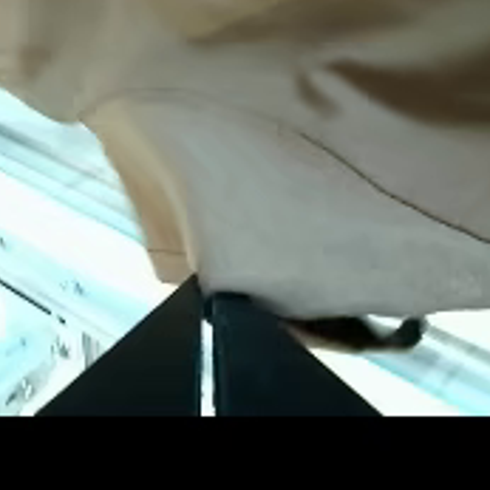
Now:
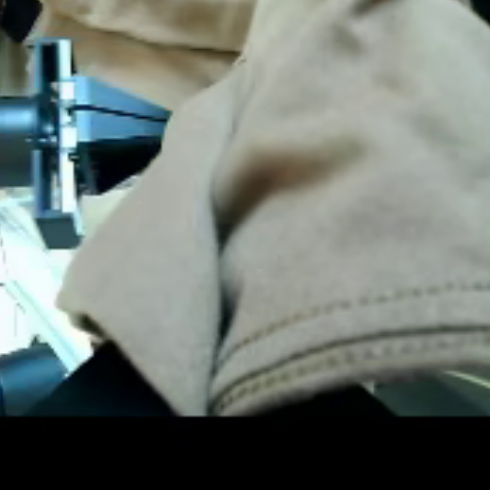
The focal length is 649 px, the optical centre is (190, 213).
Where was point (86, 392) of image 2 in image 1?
on the gripper
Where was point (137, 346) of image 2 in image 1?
moved
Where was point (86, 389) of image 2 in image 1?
on the gripper
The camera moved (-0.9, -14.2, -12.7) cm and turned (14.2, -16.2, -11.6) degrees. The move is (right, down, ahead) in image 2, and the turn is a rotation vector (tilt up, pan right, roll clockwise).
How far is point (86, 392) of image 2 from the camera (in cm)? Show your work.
Same point in image 1: it moves with the camera, so can't triangulate
Depth by eye: about 10.5 cm
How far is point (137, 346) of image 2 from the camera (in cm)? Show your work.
Same point in image 1: it moved, so can't triangulate
Depth by eye: about 10.9 cm
